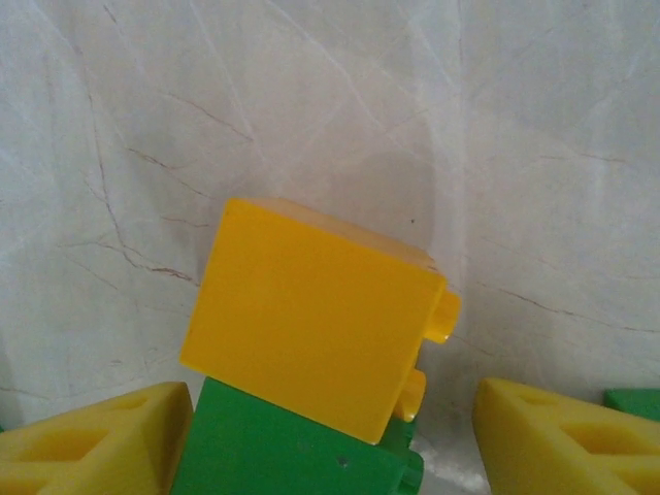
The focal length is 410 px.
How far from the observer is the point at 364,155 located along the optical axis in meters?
0.093

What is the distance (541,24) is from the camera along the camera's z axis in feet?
0.277

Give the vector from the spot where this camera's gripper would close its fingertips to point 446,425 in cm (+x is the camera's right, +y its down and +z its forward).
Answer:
(2.8, 0.8, 0.6)

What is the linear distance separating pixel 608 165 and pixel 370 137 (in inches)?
2.03

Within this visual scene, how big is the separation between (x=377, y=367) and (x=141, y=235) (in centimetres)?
7.1

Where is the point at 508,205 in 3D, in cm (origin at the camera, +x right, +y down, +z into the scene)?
(4.1, -1.0, 9.0)

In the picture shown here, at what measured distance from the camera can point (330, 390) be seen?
68 mm

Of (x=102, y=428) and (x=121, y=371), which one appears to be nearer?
(x=102, y=428)

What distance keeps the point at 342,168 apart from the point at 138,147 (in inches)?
2.04

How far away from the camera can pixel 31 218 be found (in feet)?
0.356

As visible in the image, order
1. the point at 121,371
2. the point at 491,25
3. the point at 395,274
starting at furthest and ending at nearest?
the point at 121,371 > the point at 491,25 > the point at 395,274

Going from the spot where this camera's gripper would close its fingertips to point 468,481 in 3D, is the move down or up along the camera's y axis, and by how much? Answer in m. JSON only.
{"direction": "down", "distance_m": 0.022}

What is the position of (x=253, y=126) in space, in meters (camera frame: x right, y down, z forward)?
(-0.017, -0.029, 0.096)

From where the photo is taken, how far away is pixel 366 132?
9.3cm

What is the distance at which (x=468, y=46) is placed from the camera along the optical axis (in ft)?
0.286

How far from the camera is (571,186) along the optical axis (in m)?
0.088

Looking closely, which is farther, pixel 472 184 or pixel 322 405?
pixel 472 184

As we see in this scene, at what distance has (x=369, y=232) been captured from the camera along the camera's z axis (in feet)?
0.295

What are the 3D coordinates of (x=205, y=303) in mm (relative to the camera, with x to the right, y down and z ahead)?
(-21, 9, 70)

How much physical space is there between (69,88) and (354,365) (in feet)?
0.324

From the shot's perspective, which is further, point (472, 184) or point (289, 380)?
point (472, 184)

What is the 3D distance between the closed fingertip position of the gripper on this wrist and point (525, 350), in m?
0.046

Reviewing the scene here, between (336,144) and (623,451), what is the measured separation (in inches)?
3.13

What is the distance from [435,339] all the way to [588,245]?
0.154 feet

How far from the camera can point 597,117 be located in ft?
0.279

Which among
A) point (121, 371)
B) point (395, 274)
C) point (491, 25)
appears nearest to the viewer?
point (395, 274)

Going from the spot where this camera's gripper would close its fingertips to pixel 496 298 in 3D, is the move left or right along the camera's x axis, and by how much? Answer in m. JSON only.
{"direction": "right", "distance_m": 0.038}
